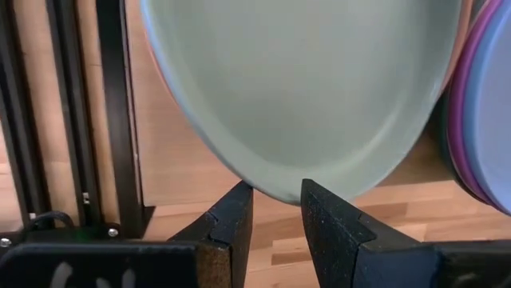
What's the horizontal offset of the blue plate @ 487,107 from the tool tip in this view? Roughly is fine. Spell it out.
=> right thirteen centimetres
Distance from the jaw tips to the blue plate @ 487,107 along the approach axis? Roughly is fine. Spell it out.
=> six centimetres
